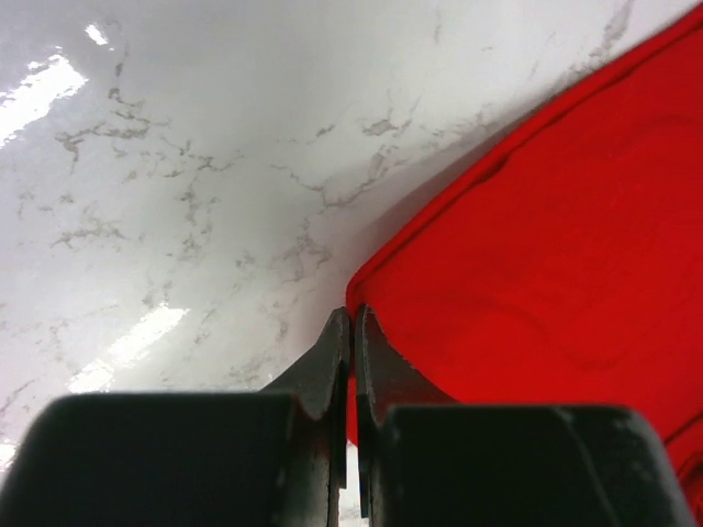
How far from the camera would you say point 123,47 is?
118 millimetres

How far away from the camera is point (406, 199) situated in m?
0.175

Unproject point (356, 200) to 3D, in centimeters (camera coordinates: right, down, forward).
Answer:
(0.0, -2.5, 16.6)

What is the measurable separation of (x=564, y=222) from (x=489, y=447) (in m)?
0.209

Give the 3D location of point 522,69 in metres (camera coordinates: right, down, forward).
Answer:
(0.067, -0.080, 0.175)

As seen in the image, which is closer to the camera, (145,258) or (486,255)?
(145,258)

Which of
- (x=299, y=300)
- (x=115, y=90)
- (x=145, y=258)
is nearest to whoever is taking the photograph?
(x=115, y=90)

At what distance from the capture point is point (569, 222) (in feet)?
0.710

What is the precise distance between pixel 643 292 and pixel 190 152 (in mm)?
273

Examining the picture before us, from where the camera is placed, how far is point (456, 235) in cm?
19.0

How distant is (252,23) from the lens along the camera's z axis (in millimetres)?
129

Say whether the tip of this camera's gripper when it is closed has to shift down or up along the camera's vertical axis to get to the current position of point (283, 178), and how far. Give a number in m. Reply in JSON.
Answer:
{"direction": "up", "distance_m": 0.049}

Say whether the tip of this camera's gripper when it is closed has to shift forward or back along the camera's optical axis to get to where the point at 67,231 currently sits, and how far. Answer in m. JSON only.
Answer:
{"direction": "back", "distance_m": 0.020}

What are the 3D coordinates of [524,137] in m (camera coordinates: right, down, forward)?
(0.072, -0.055, 0.184)

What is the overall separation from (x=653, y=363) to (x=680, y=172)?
14.6 cm

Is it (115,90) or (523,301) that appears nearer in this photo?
(115,90)

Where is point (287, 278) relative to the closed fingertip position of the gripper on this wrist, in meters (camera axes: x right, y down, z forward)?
(-0.025, -0.014, 0.017)

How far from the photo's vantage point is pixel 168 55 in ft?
0.405

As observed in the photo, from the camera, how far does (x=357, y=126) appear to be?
155mm

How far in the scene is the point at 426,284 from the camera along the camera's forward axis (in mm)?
195

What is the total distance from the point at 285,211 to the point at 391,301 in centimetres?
6.5

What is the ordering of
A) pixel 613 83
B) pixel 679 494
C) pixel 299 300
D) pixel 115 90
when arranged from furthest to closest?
pixel 613 83
pixel 299 300
pixel 115 90
pixel 679 494

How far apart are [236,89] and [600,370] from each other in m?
0.278

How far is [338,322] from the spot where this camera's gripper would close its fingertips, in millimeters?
23

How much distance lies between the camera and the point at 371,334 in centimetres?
11.6

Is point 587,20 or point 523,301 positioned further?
point 523,301
